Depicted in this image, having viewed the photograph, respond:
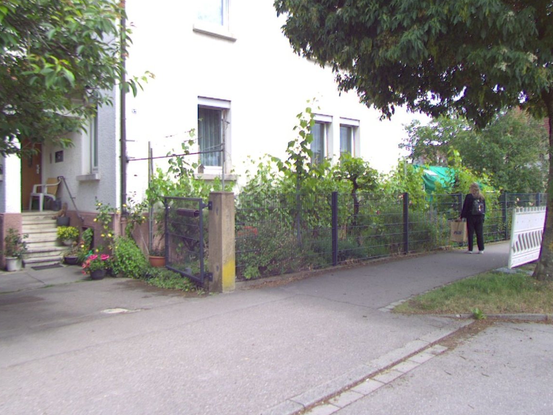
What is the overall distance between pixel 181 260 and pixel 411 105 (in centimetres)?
545

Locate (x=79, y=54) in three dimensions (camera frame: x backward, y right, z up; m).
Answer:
(-3.84, -1.66, 1.24)

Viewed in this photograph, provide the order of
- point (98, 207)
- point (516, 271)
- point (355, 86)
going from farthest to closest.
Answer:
1. point (98, 207)
2. point (516, 271)
3. point (355, 86)

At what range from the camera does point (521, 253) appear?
8.52 metres

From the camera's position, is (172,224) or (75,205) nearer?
(172,224)

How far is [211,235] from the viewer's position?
6.85 meters

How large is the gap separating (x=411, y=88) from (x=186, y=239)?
505 cm

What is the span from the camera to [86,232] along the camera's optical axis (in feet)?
35.2

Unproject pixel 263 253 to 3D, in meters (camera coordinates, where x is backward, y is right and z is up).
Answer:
(-7.26, -0.21, -0.66)

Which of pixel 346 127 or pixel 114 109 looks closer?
pixel 114 109

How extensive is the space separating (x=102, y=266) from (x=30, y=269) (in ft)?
7.54

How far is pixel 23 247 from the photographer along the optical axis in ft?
33.6

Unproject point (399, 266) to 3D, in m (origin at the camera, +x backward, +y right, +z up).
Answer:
(-8.84, 2.21, -1.01)

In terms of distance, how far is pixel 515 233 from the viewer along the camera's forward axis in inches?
325

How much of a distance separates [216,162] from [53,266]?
171 inches

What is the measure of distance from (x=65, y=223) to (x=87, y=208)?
958 millimetres

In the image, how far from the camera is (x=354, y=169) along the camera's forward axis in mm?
11260

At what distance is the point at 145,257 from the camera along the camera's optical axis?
9014 millimetres

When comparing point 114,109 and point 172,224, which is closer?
point 172,224

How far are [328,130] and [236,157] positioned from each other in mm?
3651

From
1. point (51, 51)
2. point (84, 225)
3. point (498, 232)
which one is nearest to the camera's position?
point (51, 51)

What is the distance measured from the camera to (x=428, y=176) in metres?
19.2

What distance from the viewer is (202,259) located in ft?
24.0
